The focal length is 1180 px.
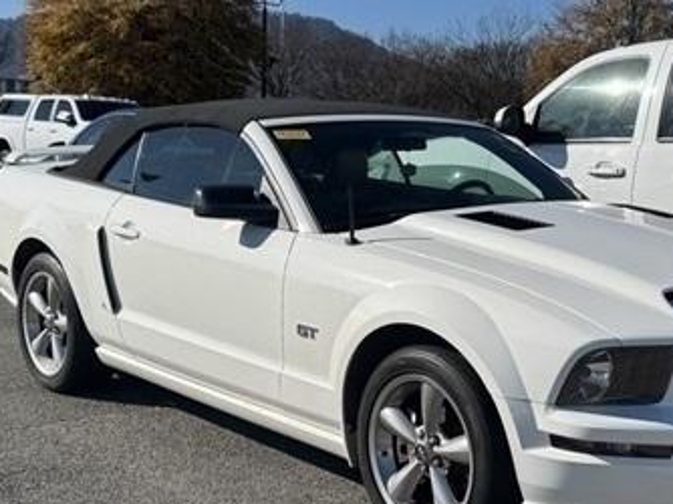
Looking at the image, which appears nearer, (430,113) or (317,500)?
(317,500)

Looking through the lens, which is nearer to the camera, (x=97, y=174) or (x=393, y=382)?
(x=393, y=382)

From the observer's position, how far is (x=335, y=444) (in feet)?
14.3

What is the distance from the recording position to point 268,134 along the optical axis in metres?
4.99

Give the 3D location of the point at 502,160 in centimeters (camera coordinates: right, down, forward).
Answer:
(77, -42, 547)

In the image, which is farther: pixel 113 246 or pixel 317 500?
pixel 113 246

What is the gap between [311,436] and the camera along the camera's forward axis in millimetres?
4474

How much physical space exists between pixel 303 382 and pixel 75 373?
2001mm

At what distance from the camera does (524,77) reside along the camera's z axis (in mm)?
50117

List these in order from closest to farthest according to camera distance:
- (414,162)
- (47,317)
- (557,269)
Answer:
1. (557,269)
2. (414,162)
3. (47,317)

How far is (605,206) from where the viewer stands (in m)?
5.12

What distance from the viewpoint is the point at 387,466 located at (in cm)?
415

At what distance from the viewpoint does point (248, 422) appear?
17.0 ft

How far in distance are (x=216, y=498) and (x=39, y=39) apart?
41948mm

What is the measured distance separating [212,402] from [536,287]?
68.8 inches

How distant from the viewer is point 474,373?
377 centimetres

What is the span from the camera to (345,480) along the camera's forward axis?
15.7 ft

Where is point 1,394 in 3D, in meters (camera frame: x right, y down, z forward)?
(-1.73, 0.74, 6.21)

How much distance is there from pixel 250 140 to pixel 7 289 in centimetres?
239

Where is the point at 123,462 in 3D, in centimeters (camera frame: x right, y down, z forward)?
(-90, 90, 505)

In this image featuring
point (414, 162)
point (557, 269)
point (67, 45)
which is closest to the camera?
point (557, 269)

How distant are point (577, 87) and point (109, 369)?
358 cm

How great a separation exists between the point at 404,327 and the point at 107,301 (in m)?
2.04
